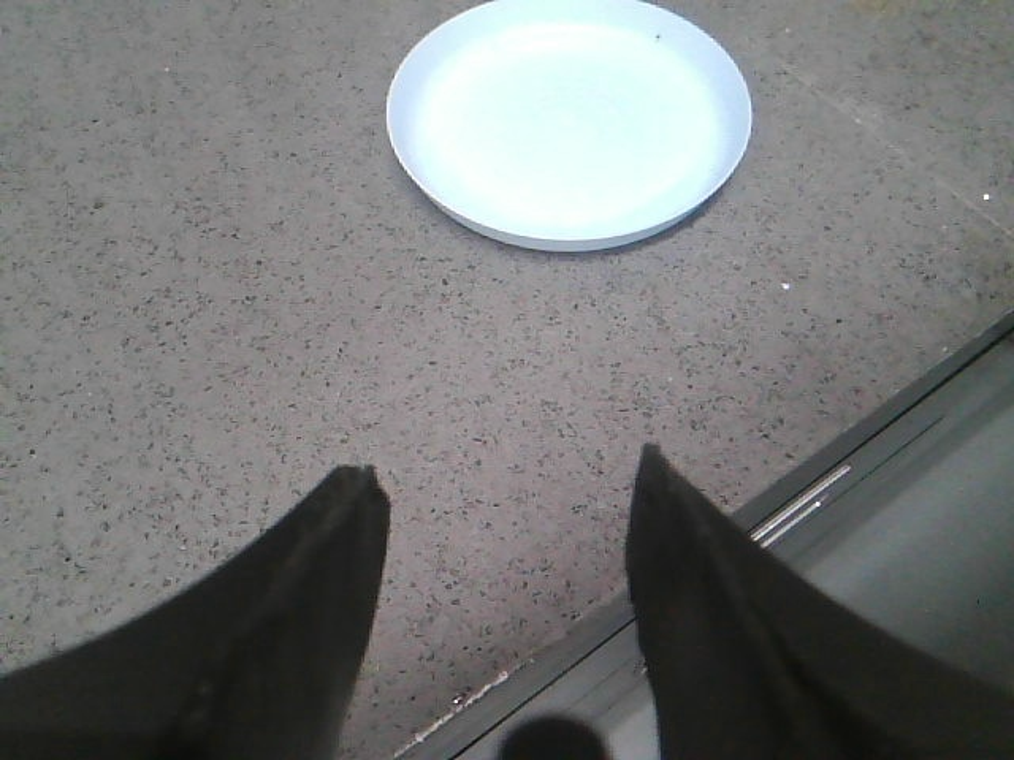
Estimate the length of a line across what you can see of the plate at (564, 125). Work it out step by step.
Real size ≈ 18.1 cm
Edges: (387, 125), (750, 125)
Size in pixels = 750 − 387 = 363 px
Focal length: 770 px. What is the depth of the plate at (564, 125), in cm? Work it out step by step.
Depth = focal length × real size ÷ size in pixels = 770 × 18.1 ÷ 363 = 38.4 cm
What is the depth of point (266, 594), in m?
0.08
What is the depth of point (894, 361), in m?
0.33
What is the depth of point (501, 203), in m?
0.38
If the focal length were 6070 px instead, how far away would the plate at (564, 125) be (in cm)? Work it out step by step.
Depth = focal length × real size ÷ size in pixels = 6070 × 18.1 ÷ 363 = 302.7 cm
